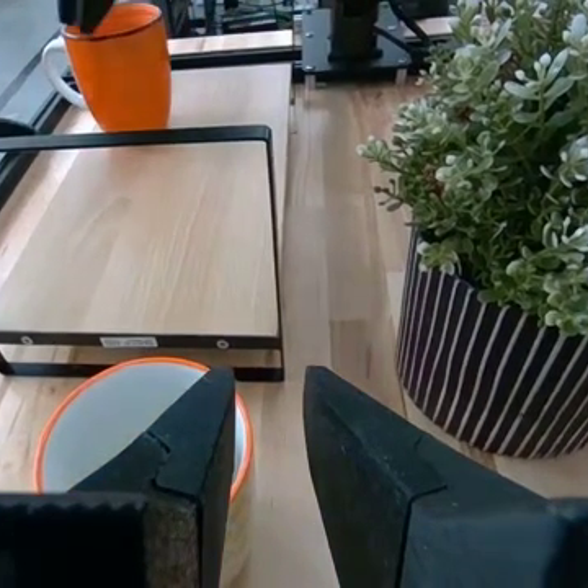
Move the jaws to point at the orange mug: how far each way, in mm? Just 102 mm left and 95 mm up.
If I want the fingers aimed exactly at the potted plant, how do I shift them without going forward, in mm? About 104 mm right and 35 mm up.
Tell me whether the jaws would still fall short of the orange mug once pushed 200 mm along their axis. yes
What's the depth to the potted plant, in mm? It's about 178 mm away.
